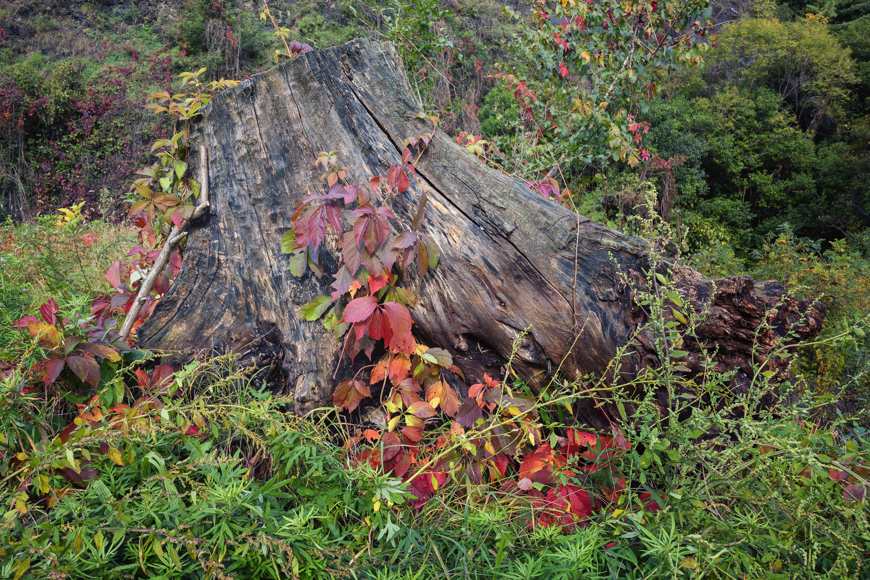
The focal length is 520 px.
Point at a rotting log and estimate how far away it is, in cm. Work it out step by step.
Pixel: (462, 216)
Edges: (201, 175), (817, 331)
Apparent span = √((817 - 201)² + (331 - 175)²) = 635 px
Real span ≈ 159.0 cm
Distance from the camera = focal length · real span / apparent span = 520 · 159.0 / 635 = 130.2 cm
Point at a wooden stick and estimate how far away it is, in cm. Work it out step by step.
Pixel: (169, 247)
Edges: (121, 339), (206, 153)
Apparent span = √((206 - 121)² + (339 - 153)²) = 205 px
Real span ≈ 55.0 cm
Distance from the camera = focal length · real span / apparent span = 520 · 55.0 / 205 = 139.5 cm
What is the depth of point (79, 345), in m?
1.103
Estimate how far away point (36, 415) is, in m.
1.025
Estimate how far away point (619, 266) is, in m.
1.213
